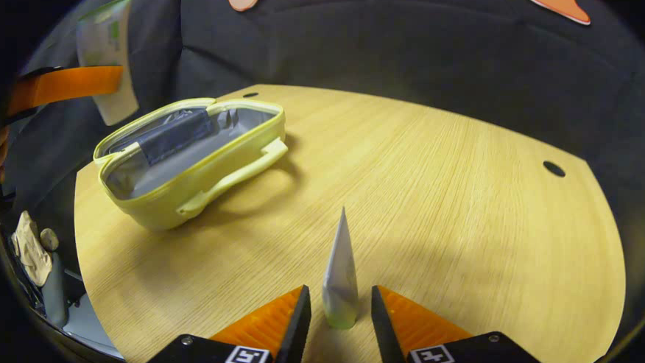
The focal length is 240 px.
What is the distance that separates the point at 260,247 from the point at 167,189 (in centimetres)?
11.9

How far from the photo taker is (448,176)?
30.9cm

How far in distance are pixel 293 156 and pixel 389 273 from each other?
24.5 centimetres

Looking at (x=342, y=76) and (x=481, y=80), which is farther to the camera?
(x=342, y=76)

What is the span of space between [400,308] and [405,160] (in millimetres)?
278

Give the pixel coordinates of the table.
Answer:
(438, 199)

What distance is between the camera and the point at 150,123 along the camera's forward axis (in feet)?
1.453

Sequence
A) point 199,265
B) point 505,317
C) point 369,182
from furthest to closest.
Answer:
point 369,182 > point 199,265 > point 505,317

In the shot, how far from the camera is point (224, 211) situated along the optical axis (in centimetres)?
27.4

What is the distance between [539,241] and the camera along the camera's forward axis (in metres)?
0.194

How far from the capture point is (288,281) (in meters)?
0.194

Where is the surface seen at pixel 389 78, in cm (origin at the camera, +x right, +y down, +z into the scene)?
(17.3, -31.5, 57.5)

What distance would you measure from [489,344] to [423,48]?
623 mm

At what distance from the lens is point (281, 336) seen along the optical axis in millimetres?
84

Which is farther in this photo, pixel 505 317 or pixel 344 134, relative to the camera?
pixel 344 134

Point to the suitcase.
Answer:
(188, 162)

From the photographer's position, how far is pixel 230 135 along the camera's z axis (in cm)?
41.5

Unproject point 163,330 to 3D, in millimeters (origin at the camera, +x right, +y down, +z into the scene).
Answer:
(-152, 149, 145)

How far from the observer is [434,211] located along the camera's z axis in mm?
253

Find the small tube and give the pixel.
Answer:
[339,272]
